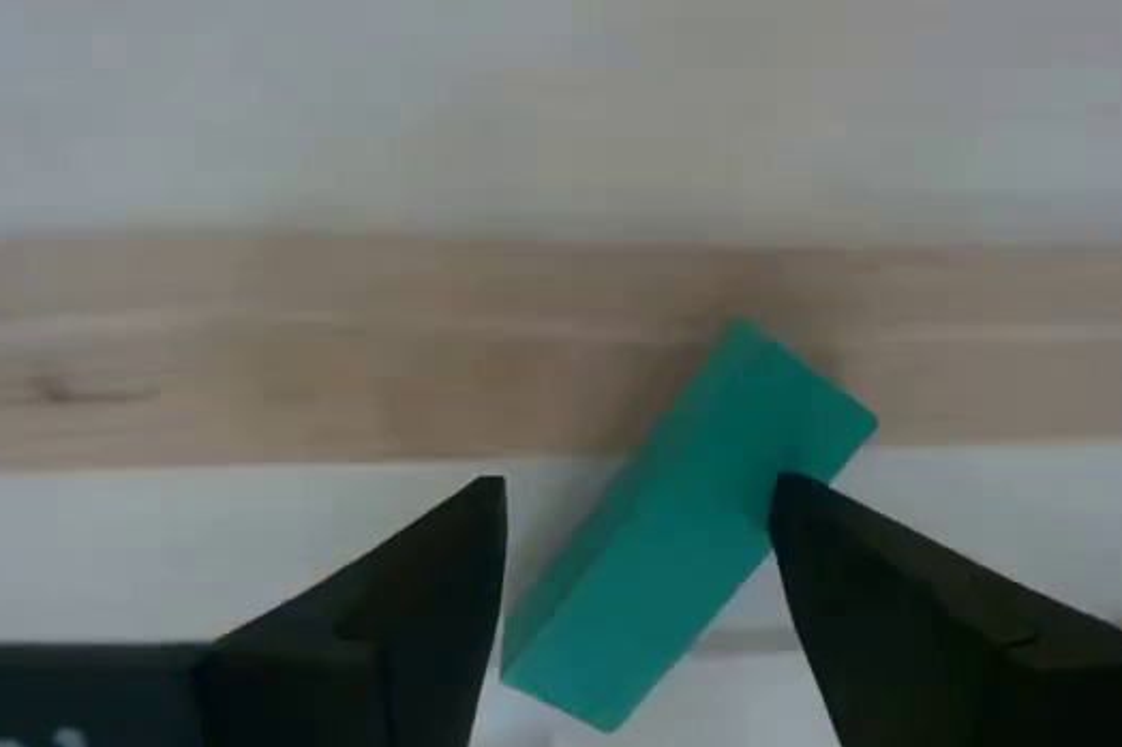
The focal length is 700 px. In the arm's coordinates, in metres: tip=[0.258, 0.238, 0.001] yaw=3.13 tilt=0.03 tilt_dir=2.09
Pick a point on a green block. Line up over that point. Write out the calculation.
Green block: at (690, 536)
Spot straight below the gripper: (648, 505)
Error right in the image ≈ 0.006 m
Error up in the image ≈ -0.005 m
Image right, in the arm's axes = (cos(yaw), sin(yaw)) = (cos(3.13), sin(3.13)) = (-1.000, 0.012)
Image up, in the arm's axes = (-sin(yaw), cos(yaw)) = (-0.012, -1.000)
Move = error right * image right + error up * image up = 0.006 * (-1.000, 0.012) + (-0.005) * (-0.012, -1.000) = (-0.006, 0.005) m
Target = tip + move = (0.258, 0.238) + (-0.006, 0.005) = (0.252, 0.243) m
Distance to move = sqrt((-0.006)^2 + 0.005^2) = 0.008 m
Lined up to begin with (within 0.02 m)? 0.008 < 0.02, so yes
